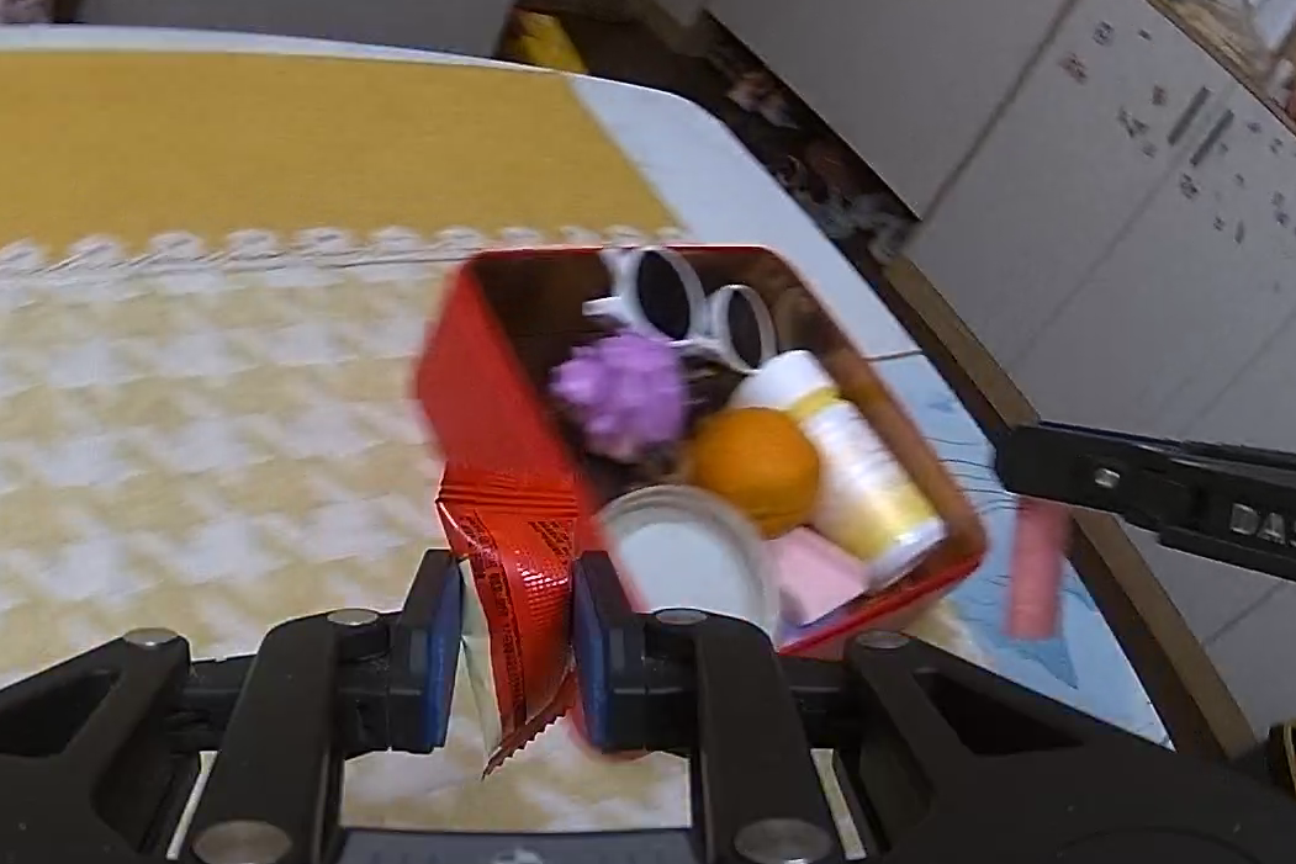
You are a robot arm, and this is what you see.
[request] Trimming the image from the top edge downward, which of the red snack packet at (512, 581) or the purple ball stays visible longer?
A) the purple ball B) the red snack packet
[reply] B) the red snack packet
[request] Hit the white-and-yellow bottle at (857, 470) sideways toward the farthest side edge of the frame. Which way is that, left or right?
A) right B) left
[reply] B) left
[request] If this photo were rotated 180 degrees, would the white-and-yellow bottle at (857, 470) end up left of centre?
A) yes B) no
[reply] A) yes
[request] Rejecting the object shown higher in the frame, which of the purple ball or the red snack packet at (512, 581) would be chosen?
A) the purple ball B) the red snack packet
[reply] B) the red snack packet
